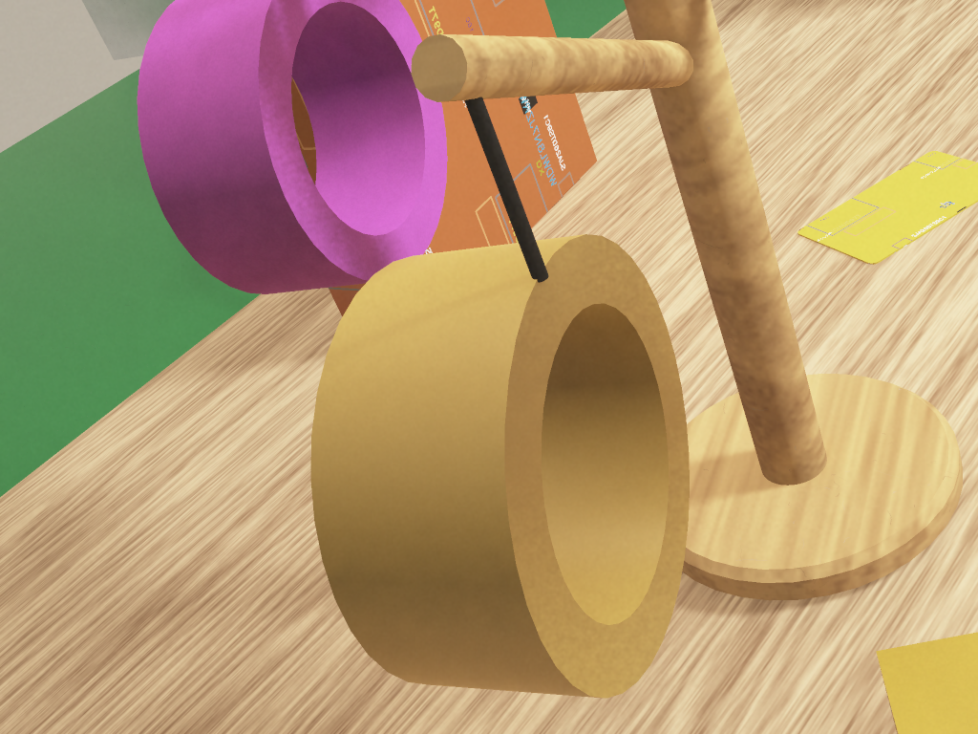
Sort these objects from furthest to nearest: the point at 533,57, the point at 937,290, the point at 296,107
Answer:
1. the point at 296,107
2. the point at 937,290
3. the point at 533,57

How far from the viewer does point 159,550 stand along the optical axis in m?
0.541

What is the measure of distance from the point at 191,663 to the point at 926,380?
301mm

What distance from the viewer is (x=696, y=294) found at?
0.561 meters

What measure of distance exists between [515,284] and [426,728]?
197 millimetres

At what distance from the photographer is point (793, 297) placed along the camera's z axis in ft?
1.744

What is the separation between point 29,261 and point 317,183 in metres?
3.343

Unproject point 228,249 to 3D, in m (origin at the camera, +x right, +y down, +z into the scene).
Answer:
(-0.083, -0.037, 0.384)

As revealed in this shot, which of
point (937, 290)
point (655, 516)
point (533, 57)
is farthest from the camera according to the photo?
point (937, 290)

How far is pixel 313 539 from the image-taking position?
1.666 ft

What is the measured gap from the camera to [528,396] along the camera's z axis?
25.2cm

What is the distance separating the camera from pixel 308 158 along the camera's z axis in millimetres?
571

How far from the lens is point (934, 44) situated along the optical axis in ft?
2.271

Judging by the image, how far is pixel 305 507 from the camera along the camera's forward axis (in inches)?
20.85

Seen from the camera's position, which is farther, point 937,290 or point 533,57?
point 937,290

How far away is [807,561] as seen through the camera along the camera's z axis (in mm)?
383

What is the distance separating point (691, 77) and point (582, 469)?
0.113m

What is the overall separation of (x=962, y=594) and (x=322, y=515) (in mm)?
213

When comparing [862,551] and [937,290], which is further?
[937,290]

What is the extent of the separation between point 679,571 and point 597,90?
0.420 feet

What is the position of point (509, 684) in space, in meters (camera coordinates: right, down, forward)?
(0.005, 0.072, 0.273)

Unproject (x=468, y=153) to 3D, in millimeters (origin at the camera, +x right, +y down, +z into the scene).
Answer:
(-11, -111, 629)
